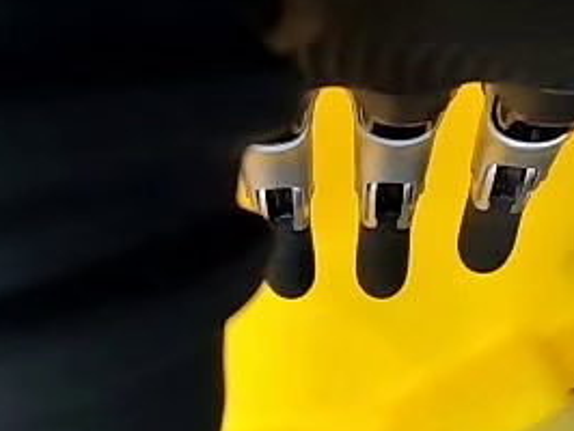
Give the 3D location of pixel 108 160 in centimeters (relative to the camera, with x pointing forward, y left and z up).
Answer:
(5.5, 1.4, 0.4)

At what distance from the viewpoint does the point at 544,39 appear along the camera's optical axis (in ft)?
0.259

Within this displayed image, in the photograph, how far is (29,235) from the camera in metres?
0.053

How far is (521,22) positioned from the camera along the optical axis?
0.250ft

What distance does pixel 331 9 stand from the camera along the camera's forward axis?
7.3cm

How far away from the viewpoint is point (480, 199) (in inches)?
5.98

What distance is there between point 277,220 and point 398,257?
37 mm

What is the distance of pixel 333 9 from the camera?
0.242 ft

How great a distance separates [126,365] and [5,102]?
0.023 m

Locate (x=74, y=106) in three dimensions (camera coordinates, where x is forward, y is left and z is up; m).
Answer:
(0.052, 0.016, 0.008)

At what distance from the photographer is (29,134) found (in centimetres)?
5.1

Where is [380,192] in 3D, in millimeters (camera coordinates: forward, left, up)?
(157, -22, 5)

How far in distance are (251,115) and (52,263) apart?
2.2 cm

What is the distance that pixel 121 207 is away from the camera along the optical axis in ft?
0.187

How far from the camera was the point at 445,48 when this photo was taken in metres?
0.079
